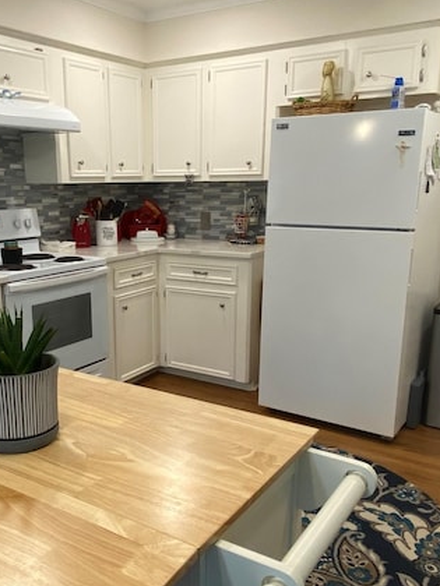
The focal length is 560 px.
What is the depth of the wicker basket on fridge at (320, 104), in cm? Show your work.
Edge pixels: (290, 106), (357, 102)
True span ≈ 37.5 cm
Span in pixels = √((357 − 290)² + (106 − 102)²) = 67 px
Distance = focal length × true span / span in pixels = 560 × 37.5 / 67 = 313.4 cm
